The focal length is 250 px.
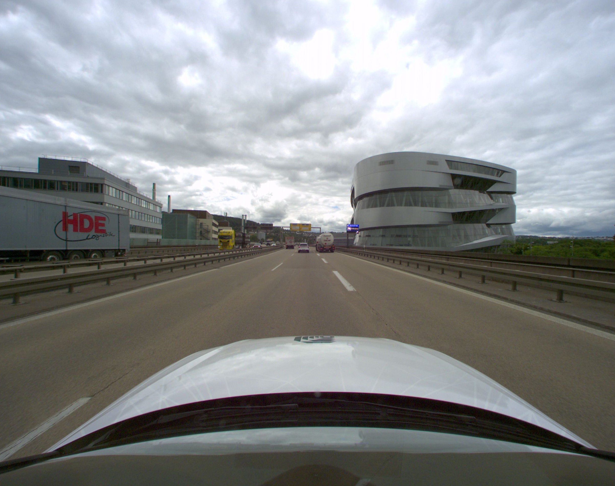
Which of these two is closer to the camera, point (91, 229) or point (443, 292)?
point (443, 292)

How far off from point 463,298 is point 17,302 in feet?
36.6

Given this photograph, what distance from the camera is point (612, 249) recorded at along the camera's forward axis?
2202 inches

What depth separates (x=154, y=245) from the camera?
1429 inches

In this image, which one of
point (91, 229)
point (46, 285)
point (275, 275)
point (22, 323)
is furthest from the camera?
point (91, 229)

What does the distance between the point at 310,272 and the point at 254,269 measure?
3753mm

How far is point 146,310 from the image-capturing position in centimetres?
582

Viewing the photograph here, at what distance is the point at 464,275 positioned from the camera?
10.2 meters

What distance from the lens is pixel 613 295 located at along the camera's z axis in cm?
458

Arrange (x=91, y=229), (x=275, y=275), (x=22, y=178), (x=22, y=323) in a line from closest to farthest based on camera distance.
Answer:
(x=22, y=323) → (x=275, y=275) → (x=91, y=229) → (x=22, y=178)

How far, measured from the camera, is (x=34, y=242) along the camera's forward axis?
12.6m

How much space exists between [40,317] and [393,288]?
356 inches

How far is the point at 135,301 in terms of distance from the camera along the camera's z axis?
6.62 meters

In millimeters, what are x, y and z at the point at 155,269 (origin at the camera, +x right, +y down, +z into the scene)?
(-6996, 1204, 11434)

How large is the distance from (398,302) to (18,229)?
1722 centimetres

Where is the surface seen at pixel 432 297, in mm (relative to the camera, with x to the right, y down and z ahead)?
(3431, 1477, 6723)

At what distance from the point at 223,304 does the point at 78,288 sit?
211 inches

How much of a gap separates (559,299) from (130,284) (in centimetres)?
1297

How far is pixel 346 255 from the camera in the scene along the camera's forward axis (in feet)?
95.0

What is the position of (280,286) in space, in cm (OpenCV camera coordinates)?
(-97, 153, 881)

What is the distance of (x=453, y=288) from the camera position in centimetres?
799

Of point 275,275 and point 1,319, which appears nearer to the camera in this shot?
point 1,319

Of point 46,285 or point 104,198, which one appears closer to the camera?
point 46,285
